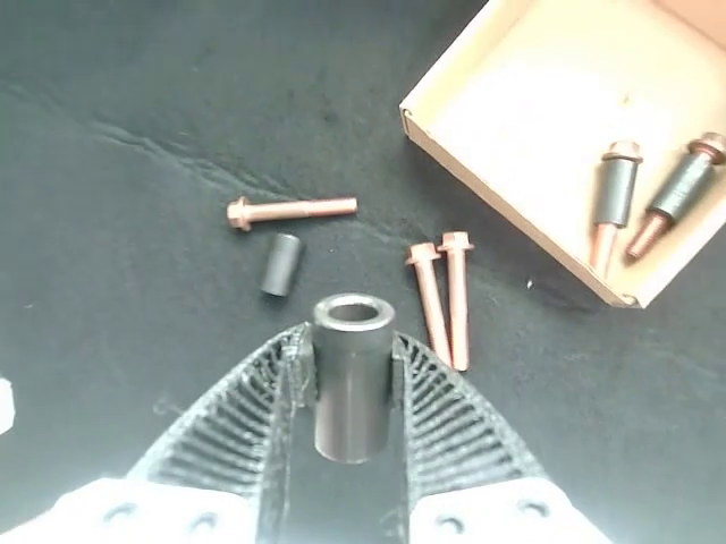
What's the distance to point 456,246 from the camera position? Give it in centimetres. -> Around 28.3 centimetres
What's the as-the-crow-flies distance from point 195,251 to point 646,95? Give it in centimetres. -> Around 27.8 centimetres
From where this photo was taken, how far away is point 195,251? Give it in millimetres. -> Around 321 millimetres
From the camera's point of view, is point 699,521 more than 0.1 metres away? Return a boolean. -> True
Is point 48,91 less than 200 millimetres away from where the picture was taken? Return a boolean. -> False
